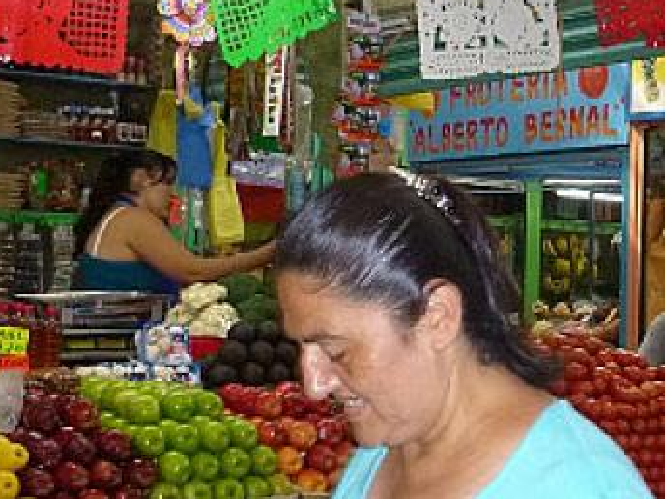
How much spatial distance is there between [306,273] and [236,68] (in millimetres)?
4792

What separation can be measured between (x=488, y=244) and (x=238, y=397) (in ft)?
7.93

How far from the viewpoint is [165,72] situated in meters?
8.21

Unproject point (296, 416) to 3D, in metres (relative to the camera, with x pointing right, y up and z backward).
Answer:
(-0.10, -0.50, -3.82)

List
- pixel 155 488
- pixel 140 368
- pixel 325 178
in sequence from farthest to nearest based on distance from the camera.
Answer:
pixel 325 178 → pixel 140 368 → pixel 155 488

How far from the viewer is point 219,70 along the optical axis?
6359 millimetres

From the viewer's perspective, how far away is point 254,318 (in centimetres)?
454

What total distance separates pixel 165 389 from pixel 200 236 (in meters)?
2.82

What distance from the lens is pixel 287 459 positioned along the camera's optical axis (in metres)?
3.68

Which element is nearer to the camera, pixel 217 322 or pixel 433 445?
pixel 433 445

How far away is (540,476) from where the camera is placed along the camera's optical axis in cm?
132

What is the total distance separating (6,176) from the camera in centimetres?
815

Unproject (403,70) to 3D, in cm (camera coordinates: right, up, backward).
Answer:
(54, 134, -977)

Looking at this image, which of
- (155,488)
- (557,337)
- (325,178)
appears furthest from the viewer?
(325,178)

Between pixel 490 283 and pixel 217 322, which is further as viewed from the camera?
pixel 217 322

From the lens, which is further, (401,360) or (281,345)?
(281,345)

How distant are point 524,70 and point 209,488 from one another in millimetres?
2475

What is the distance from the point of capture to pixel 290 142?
592 cm

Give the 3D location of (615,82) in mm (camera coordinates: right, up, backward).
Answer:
(2243, 1337, -10060)

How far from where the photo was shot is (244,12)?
5361mm

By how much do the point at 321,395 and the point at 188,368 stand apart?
2.95 metres

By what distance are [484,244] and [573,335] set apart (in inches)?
157

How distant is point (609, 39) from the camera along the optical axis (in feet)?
18.0
